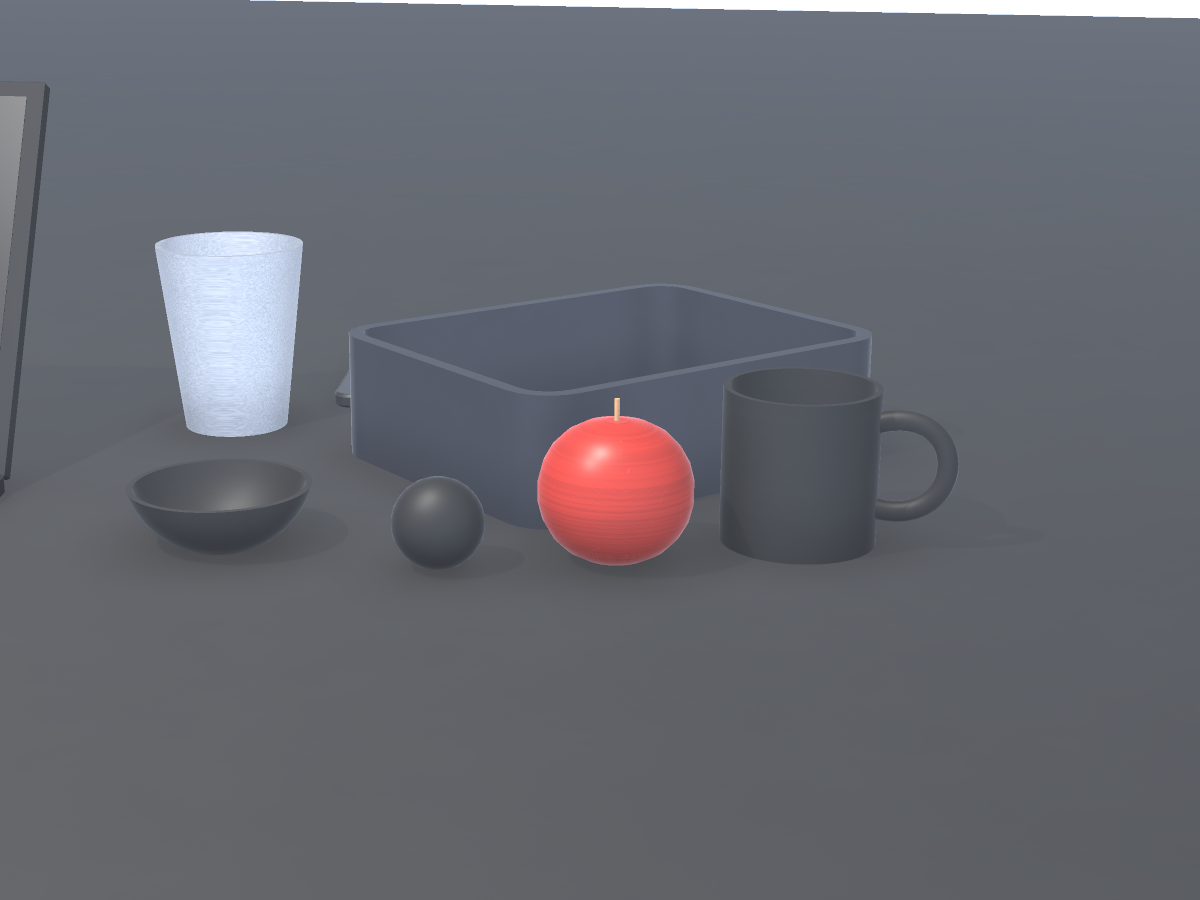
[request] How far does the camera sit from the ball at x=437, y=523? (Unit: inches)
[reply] 33.1 inches
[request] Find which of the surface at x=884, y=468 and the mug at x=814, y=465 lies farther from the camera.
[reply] The surface at x=884, y=468
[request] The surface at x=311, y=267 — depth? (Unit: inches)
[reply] 61.6 inches
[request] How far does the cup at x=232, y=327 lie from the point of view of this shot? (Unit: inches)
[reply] 41.3 inches
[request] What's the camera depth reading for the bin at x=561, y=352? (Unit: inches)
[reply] 44.4 inches
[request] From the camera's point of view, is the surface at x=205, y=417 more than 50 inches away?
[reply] No
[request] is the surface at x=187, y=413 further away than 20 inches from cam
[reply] Yes
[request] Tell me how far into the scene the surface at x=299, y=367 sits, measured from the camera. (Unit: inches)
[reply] 48.5 inches
